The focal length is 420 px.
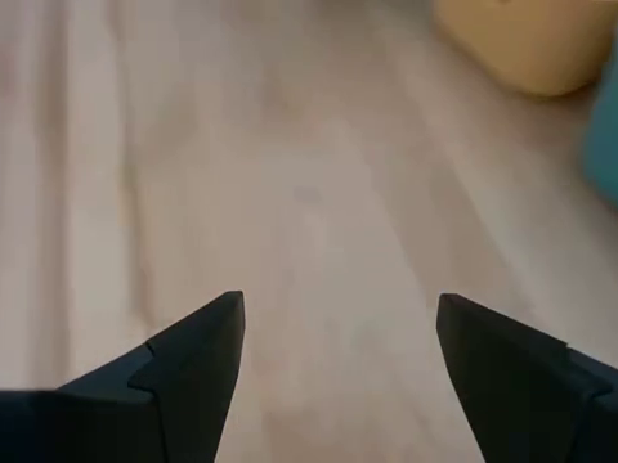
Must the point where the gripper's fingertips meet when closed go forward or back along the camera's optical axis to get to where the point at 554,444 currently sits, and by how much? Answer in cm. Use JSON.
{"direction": "back", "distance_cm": 4.4}

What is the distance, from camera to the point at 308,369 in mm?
204

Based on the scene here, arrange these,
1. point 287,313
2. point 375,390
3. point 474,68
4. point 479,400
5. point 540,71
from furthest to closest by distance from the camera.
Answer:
1. point 474,68
2. point 540,71
3. point 287,313
4. point 375,390
5. point 479,400

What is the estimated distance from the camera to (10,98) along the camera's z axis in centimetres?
33.2

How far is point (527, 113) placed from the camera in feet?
0.835

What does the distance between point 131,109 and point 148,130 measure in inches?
1.09

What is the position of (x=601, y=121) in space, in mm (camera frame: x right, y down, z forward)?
(136, -51, 195)

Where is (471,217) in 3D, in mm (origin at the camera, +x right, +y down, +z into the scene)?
(88, -7, 228)

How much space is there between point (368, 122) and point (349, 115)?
0.014m

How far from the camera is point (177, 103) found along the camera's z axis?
30.2 cm

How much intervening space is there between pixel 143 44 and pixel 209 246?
0.202m

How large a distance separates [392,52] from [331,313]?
19.1cm

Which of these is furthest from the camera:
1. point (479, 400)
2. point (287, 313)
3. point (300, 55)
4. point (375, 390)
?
point (300, 55)

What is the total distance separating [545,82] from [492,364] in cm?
22.3

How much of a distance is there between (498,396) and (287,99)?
247mm

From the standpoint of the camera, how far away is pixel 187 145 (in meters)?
0.282

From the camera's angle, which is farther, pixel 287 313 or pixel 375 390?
pixel 287 313

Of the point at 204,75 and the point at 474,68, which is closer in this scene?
the point at 474,68

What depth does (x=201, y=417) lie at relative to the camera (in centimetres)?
7.4

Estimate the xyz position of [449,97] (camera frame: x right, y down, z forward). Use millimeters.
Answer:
(90, -86, 269)

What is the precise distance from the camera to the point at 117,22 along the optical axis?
358 mm

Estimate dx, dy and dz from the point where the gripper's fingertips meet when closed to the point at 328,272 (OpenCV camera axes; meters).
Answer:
(0.001, 0.002, 0.116)

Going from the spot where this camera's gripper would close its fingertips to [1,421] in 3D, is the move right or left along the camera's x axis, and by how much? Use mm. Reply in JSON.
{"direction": "left", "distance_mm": 36}

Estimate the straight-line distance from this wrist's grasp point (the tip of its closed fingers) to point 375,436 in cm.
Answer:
10.7

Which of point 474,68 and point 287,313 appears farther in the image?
point 474,68

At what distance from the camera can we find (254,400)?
20.1 cm

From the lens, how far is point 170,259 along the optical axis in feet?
0.798
